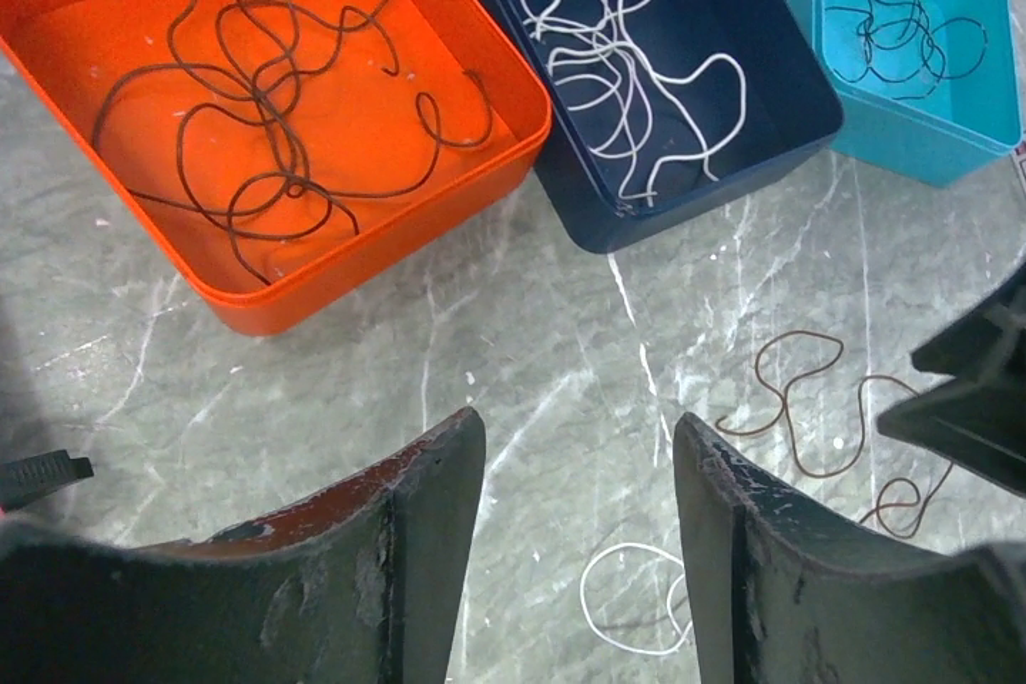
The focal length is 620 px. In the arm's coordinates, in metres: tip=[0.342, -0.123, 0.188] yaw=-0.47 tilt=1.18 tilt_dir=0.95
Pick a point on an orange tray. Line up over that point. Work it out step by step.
Orange tray: at (342, 278)
Where the gripper would land: (463, 467)
Gap right in the image ≈ -0.066 m
Gap up in the image ≈ 0.082 m
Image right, in the arm's axes = (cos(yaw), sin(yaw)) = (cos(-0.47), sin(-0.47)) = (0.892, -0.453)
Image up, in the arm's axes = (-sin(yaw), cos(yaw)) = (0.453, 0.892)
Move = gap right × image right + gap up × image up = -0.066 × (0.892, -0.453) + 0.082 × (0.453, 0.892) = (-0.022, 0.103) m
Target = tip + move = (0.342, -0.123) + (-0.022, 0.103) = (0.320, -0.020) m
Length of the move = √((-0.022)² + 0.103²) = 0.105 m
Already lined up (within 0.02 m)? 0.105 ≥ 0.02, so no
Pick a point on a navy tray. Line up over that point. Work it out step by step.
Navy tray: at (670, 214)
Where the gripper would land: (463, 467)
Gap right in the image ≈ 0.093 m
Gap up in the image ≈ 0.136 m
Image right, in the arm's axes = (cos(yaw), sin(yaw)) = (cos(-0.47), sin(-0.47)) = (0.892, -0.453)
Image up, in the arm's axes = (-sin(yaw), cos(yaw)) = (0.453, 0.892)
Move = gap right × image right + gap up × image up = 0.093 × (0.892, -0.453) + 0.136 × (0.453, 0.892) = (0.145, 0.079) m
Target = tip + move = (0.342, -0.123) + (0.145, 0.079) = (0.487, -0.044) m
Length of the move = √(0.145² + 0.079²) = 0.165 m
Already lined up (within 0.02 m)? 0.165 ≥ 0.02, so no
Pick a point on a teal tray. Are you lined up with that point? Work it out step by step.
Teal tray: at (926, 150)
Where the gripper would land: (463, 467)
Gap right in the image ≈ 0.309 m
Gap up in the image ≈ 0.235 m
Image right, in the arm's axes = (cos(yaw), sin(yaw)) = (cos(-0.47), sin(-0.47)) = (0.892, -0.453)
Image up, in the arm's axes = (-sin(yaw), cos(yaw)) = (0.453, 0.892)
Move = gap right × image right + gap up × image up = 0.309 × (0.892, -0.453) + 0.235 × (0.453, 0.892) = (0.382, 0.070) m
Target = tip + move = (0.342, -0.123) + (0.382, 0.070) = (0.724, -0.053) m
Length of the move = √(0.382² + 0.070²) = 0.388 m
Lined up (within 0.02 m)? 0.388 ≥ 0.02, so no
